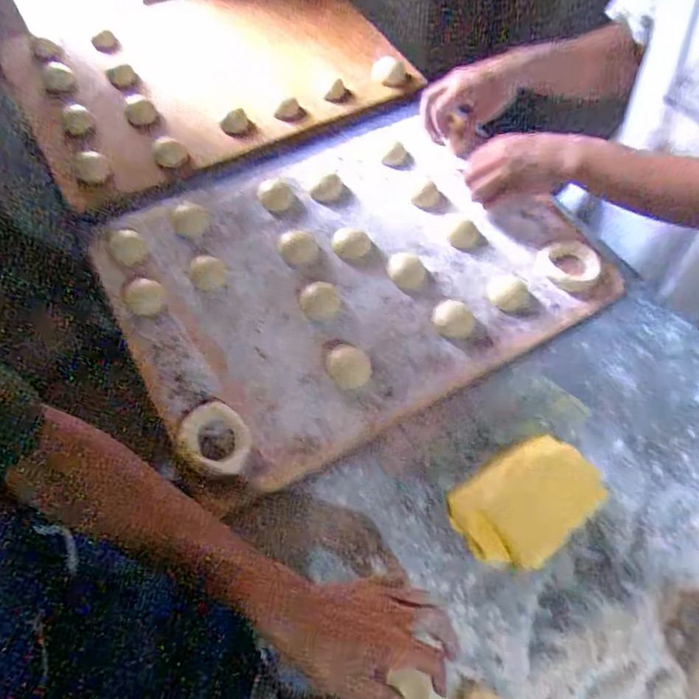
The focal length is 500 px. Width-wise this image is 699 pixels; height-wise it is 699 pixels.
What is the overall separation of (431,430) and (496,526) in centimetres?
12.1

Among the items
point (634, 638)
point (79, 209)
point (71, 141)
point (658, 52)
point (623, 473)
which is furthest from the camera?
point (658, 52)

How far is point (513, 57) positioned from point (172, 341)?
0.645 meters

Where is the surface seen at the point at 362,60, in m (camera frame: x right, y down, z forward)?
(0.023, -0.526, 0.917)

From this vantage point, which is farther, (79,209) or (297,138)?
(297,138)

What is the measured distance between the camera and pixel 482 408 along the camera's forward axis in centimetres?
58.1

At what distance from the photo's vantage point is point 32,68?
2.929 ft

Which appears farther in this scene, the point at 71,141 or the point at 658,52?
the point at 658,52

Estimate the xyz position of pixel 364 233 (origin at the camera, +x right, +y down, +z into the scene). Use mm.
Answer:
(21, -162, 702)

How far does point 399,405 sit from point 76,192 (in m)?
0.574

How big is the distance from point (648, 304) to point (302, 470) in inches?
19.60

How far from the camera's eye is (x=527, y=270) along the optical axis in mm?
673

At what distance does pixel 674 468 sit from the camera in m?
0.565

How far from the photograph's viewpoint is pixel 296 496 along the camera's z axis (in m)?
0.534

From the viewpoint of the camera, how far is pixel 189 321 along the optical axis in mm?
646

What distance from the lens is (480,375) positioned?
0.600 m

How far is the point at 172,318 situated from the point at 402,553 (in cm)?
39.7

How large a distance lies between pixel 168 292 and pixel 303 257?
184 millimetres

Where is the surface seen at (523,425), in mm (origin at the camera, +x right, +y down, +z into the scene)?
(197, 86, 569)

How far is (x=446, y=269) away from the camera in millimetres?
676

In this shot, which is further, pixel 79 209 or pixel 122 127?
pixel 122 127

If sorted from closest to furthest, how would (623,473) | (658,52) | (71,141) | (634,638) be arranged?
(634,638), (623,473), (71,141), (658,52)

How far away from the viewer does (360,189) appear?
0.771m
